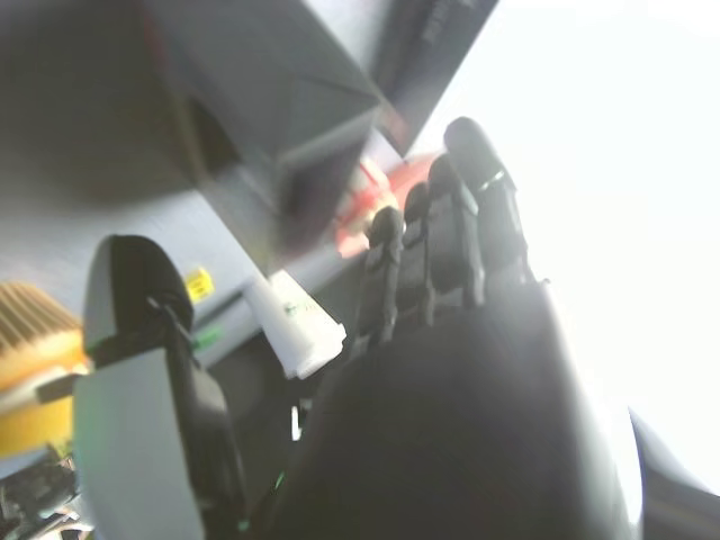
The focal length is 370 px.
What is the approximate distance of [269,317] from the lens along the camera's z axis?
1.398 ft

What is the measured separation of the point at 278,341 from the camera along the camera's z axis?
0.43 metres
